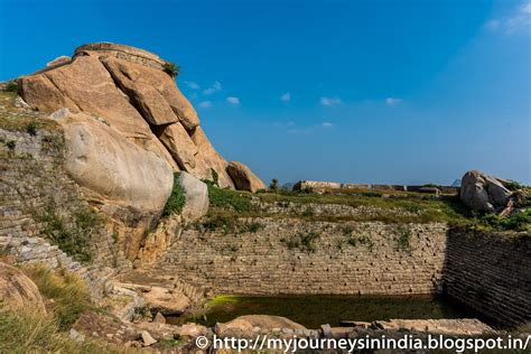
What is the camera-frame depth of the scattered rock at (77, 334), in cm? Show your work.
Edge pixels: (68, 331), (84, 340)
True size parallel to the image plane ≈ 27.9 cm
Size in pixels = √((84 − 68)² + (340 − 331)²) = 18 px
Focal length ≈ 300 px
Depth = focal length × true size ÷ size in pixels = 300 × 27.9 ÷ 18 = 465.0 cm
